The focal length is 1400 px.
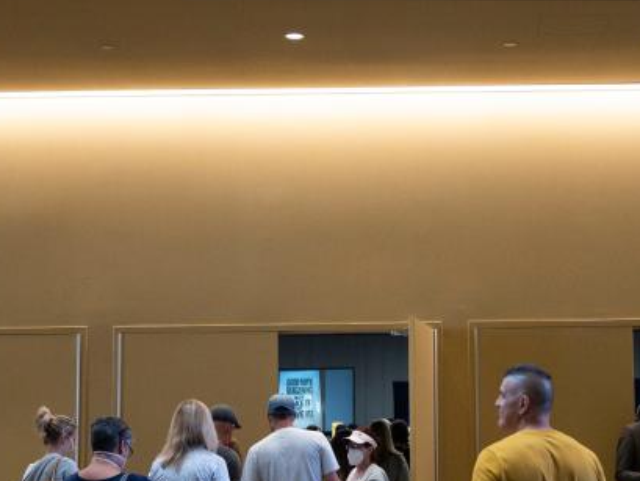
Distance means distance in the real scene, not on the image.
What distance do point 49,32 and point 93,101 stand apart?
183 cm

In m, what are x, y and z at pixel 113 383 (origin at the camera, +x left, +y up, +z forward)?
(1.44, -1.00, 10.03)

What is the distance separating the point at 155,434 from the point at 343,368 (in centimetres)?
140

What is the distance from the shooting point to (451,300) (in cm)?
995

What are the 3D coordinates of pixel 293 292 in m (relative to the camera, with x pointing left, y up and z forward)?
(0.19, -0.37, 10.07)

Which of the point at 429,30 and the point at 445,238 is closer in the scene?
the point at 429,30

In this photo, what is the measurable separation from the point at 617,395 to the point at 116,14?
167 inches

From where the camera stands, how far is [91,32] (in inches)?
336

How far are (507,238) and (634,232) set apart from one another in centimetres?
92

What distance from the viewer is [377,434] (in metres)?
9.51

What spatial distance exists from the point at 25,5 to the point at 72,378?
3091 millimetres

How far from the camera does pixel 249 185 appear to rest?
10.2 m

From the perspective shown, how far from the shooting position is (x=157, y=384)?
32.7 feet

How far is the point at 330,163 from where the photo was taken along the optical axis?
10.1 m

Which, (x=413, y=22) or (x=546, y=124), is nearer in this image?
(x=413, y=22)

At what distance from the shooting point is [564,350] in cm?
967

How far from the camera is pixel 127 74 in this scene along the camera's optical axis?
9.65 m

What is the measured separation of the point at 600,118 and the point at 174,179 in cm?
311

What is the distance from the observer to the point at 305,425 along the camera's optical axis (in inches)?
400

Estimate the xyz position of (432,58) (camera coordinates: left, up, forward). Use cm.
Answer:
(-74, 119, 912)
